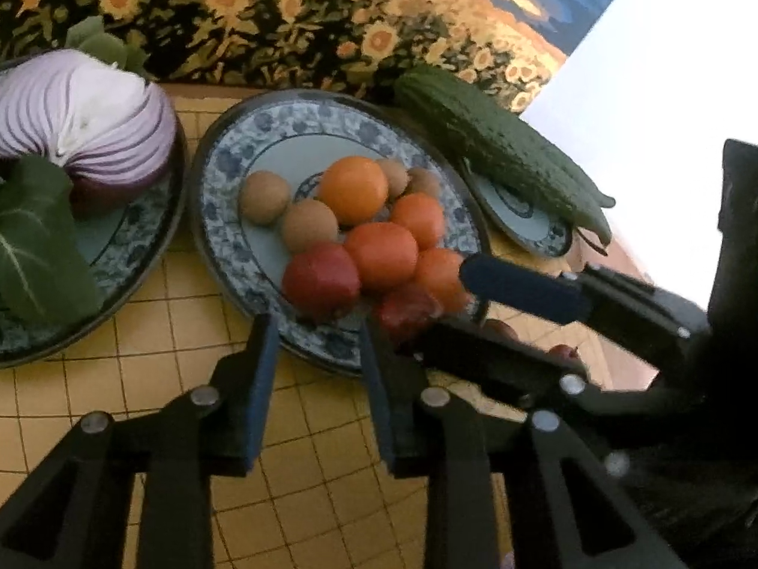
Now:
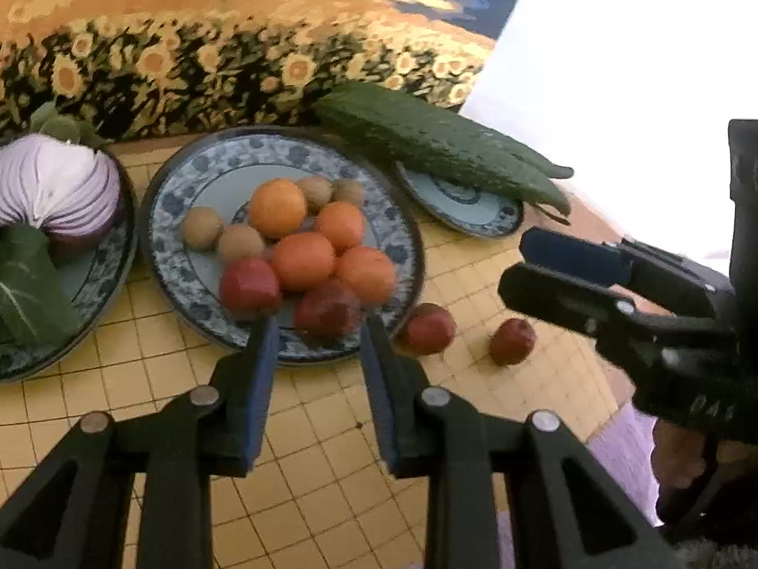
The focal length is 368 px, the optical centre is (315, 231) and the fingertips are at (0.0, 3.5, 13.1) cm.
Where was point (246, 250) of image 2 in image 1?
[318, 233]
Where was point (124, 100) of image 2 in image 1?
[181, 34]
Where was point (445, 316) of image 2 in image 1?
[511, 333]
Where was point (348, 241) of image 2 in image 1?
[430, 239]
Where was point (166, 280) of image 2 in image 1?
[218, 257]
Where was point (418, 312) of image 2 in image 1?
[490, 327]
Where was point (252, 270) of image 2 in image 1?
[334, 260]
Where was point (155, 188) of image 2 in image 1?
[211, 141]
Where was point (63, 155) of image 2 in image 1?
[106, 80]
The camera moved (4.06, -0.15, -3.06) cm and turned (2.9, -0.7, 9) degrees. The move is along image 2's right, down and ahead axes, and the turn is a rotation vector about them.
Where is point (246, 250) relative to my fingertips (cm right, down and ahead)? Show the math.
Same point in image 1: (318, 233)
Lens distortion: small
With the camera's turn undone = (318, 233) rotated by (-2.9, 0.7, -9) degrees = (324, 251)
Parallax in x = 324 − 246 = 78 px
Pixels from centre = 324 − 315 = 9 px
Depth = (focal length × move right − pixels from centre × move ahead) ÷ parallax = (368 × 4.06 − 9 × (-3.06)) ÷ 78 = (1494.08 − (-27.54)) ÷ 78 = 1521.62 ÷ 78 = 19.5 cm
Right of the camera = (x − centre x) × depth ÷ focal length = (246 − 315) × 19.5 ÷ 368 = -3.7 cm
Down from the camera = (y − centre y) × depth ÷ focal length = (250 − 231) × 19.5 ÷ 368 = 1.0 cm
Offset = (right, down, depth) − fingertips = (-3.7, 1.0, 19.5) − (0.0, 3.5, 13.1) = (-3.7, -2.5, 6.4) cm
Between the fingers? no
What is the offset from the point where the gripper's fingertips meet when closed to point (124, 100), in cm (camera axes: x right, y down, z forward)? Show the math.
Same point in image 1: (181, 34)
Lens distortion: too large to triangulate
Depth by eye ≈ 22.1 cm
Right of the camera ≈ -13.4 cm
Down from the camera ≈ -9.2 cm
Offset = (right, down, depth) − fingertips = (-13.4, -9.2, 22.1) − (0.0, 3.5, 13.1) = (-13.4, -12.7, 9.0) cm
Between the fingers? no
